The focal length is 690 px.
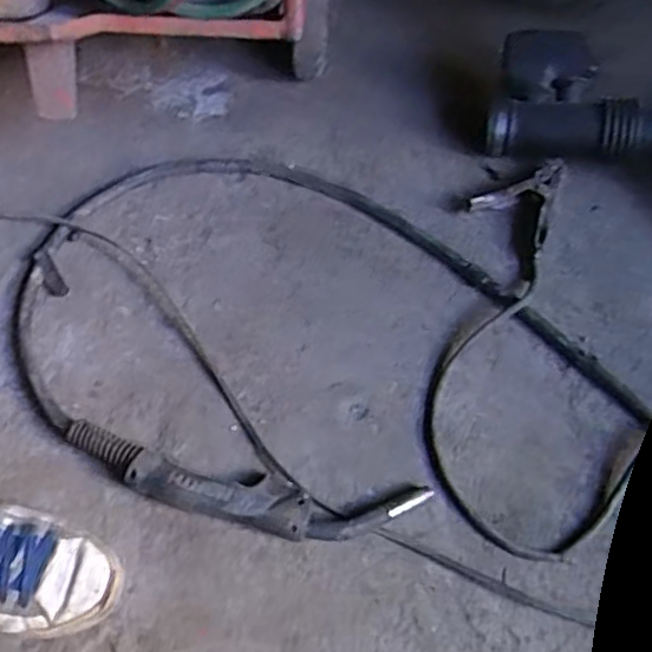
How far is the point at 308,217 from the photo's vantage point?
0.903 meters

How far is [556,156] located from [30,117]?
2.413ft

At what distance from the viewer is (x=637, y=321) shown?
33.55 inches

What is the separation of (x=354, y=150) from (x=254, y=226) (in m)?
0.203

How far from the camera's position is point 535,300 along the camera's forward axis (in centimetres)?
83.9

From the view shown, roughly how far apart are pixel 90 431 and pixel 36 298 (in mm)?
209

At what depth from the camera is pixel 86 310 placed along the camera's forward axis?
815mm

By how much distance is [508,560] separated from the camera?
677 millimetres

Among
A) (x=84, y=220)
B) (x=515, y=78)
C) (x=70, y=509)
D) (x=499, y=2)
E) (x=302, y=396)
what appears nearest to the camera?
(x=70, y=509)

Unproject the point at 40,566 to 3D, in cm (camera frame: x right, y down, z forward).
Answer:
(-25.1, 21.2, 61.0)

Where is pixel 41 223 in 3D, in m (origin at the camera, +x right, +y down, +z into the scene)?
(-0.357, -0.128, 0.870)

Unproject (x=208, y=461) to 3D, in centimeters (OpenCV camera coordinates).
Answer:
(-12.3, 14.1, 72.3)

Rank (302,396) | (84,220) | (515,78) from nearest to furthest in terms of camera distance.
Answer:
(302,396) < (84,220) < (515,78)

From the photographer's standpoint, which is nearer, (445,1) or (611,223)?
(611,223)

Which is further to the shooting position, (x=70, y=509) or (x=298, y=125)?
(x=298, y=125)

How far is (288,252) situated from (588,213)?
0.410m

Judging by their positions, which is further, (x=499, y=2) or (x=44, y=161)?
(x=499, y=2)

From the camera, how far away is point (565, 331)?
2.738 feet

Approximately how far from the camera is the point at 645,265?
35.42 inches

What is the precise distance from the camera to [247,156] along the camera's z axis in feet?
3.197

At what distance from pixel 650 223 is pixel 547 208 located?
14.4 centimetres

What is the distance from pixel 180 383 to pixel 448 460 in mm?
303

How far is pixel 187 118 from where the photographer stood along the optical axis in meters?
1.017
